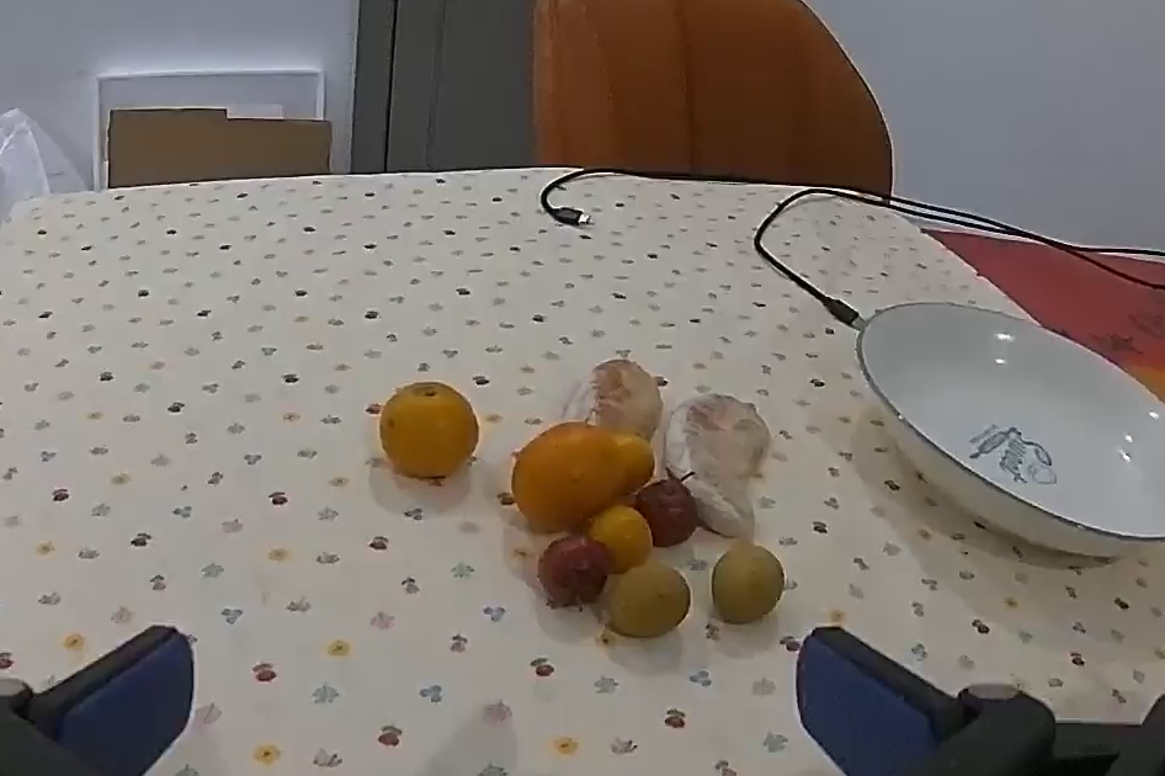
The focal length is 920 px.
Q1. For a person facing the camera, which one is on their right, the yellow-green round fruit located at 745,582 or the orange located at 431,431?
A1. the orange

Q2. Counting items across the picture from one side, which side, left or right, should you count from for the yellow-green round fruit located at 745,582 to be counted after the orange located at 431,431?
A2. left

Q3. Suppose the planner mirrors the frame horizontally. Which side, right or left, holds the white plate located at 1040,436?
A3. left

